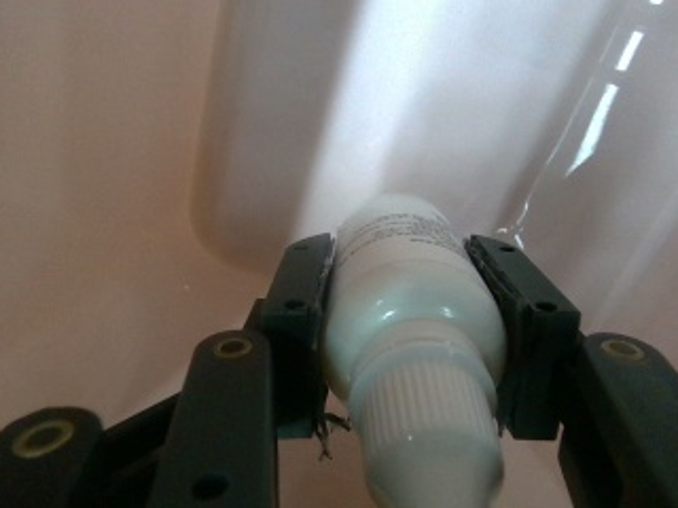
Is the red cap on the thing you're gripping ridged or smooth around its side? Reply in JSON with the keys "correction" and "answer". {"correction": "The cap is white, not red.", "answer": "ridged"}
Depth reading at the spot at column 331, row 161 in cm? Digits only. 13.8
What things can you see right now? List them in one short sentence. I can see a white bottle with a ridged cap, black gripper fingers holding it, and a glossy, pale basin or tub.
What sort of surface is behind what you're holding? A glossy, pale basin or tub
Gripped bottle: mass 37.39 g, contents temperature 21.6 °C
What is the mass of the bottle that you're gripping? 37.39 g
From where this photo was taken, how far away is the spot at column 511, row 227 in cm? Digits only. 14.2
Can you tell how far the spot at column 39, row 64 is from the camera in cm? Digits only. 13.3
Distance from camera to the spot at column 373, row 174 minus distance to the small white bottle at column 403, row 318: what is it in cm? Digits only. 6.5
